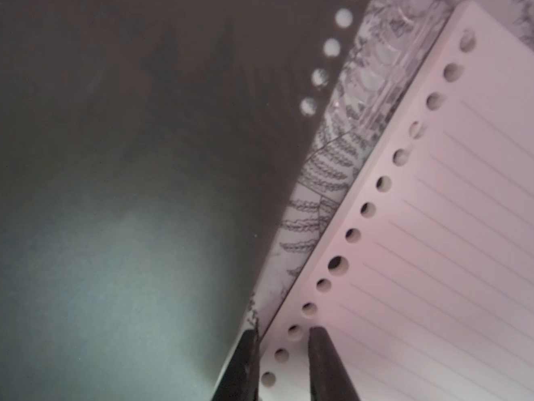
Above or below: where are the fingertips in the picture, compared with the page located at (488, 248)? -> below
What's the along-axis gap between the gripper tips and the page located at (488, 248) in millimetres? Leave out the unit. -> 17
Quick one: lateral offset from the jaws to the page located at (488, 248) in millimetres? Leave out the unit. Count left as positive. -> -72
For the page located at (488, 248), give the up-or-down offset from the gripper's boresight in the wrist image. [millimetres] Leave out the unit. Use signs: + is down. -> -29
